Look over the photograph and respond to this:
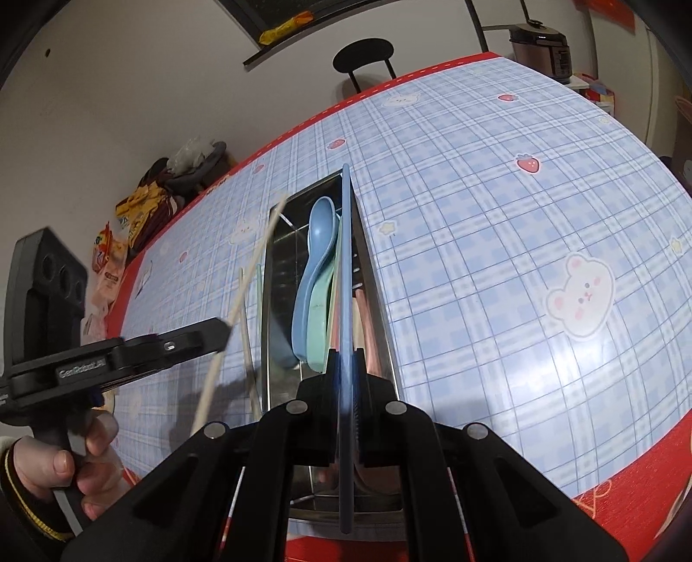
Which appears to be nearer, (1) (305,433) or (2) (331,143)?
(1) (305,433)

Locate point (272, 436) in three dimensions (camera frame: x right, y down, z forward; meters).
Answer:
(-0.020, 0.042, 0.065)

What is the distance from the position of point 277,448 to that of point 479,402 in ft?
0.434

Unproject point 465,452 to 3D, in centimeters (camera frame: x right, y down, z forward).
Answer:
(3.5, 4.8, 6.0)

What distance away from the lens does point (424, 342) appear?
0.578ft

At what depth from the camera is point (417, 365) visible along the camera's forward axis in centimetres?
17.1

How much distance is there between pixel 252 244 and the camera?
1.104 feet

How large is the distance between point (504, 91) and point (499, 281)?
0.317 meters

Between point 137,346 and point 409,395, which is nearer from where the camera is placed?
point 137,346

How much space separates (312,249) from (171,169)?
1.118 m

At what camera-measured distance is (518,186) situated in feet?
0.621

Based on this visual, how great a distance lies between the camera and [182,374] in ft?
0.960

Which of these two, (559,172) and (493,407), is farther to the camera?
(559,172)

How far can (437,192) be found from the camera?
229mm

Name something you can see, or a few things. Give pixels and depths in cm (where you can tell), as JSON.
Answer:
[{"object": "black stool", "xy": [363, 56]}, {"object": "rice cooker", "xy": [541, 48]}, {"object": "blue checked cloth", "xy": [519, 216], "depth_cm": 17.8}, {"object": "green spoon", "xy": [320, 303], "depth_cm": 21.0}, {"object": "tray", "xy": [376, 294], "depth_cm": 16.7}, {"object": "blue chopstick", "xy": [346, 260]}]

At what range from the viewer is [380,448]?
0.067 metres

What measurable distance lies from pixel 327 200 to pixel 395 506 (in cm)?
24.2

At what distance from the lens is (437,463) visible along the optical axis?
0.055 meters
